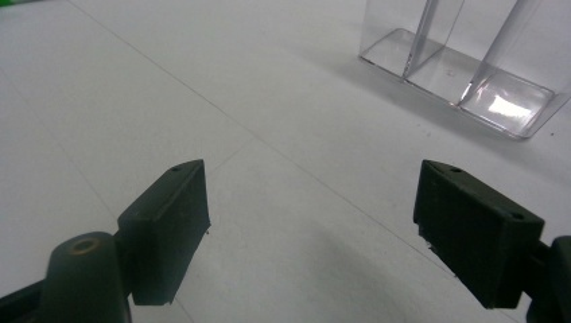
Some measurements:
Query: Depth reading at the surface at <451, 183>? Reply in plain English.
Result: I'd estimate 8.0 centimetres.
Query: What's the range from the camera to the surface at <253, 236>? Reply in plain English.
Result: Estimated at 15.2 centimetres.
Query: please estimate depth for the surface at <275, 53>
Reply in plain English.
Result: About 24.3 centimetres.
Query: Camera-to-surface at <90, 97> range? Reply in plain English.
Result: Close to 22.4 centimetres.
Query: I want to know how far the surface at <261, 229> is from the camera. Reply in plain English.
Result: Depth: 15.4 centimetres.
